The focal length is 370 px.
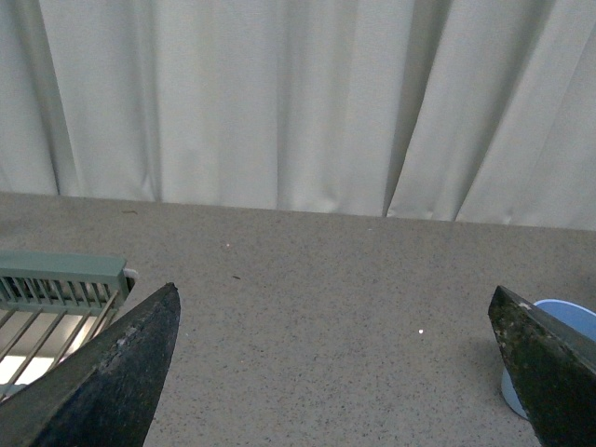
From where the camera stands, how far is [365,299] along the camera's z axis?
0.488 metres

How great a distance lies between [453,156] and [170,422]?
542 millimetres

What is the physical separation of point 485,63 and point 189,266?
0.506 m

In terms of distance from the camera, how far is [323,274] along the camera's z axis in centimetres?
52.5

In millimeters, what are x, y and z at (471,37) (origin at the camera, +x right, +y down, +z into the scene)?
(232, -256, 491)

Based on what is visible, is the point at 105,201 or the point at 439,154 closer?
the point at 439,154

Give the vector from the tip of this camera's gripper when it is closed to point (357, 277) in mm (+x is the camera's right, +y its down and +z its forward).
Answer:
(73, 49, 422)

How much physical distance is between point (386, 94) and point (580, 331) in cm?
37.1

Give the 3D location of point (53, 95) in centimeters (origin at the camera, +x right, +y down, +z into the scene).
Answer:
(-38.2, -20.9, 57.6)

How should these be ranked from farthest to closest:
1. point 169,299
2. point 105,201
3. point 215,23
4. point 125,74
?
point 105,201
point 125,74
point 215,23
point 169,299

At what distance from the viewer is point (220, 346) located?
41.2cm

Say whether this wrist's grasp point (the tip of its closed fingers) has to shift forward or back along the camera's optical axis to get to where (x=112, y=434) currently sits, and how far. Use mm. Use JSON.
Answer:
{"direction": "back", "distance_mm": 32}

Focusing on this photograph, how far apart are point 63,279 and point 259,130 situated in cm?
34.3

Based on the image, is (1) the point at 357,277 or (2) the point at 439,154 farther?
(2) the point at 439,154

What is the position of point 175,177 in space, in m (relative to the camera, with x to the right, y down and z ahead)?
(-0.209, -0.089, 0.636)

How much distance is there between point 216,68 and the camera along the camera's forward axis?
1.733 feet

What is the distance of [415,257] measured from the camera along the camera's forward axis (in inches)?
22.43

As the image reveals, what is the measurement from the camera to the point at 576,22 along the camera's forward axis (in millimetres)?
472

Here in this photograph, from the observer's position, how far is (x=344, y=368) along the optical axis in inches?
15.74

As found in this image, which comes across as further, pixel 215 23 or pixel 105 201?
pixel 105 201

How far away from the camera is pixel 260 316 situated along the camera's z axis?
0.453 metres

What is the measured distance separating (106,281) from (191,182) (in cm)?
22.7

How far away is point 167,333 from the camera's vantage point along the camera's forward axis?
0.296ft

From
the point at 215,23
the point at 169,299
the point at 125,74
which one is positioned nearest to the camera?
the point at 169,299

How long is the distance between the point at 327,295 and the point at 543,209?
0.439 m

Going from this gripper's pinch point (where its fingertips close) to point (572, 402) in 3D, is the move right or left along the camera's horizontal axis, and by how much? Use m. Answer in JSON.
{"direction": "right", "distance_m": 0.044}

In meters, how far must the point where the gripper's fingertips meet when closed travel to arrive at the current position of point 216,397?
0.312
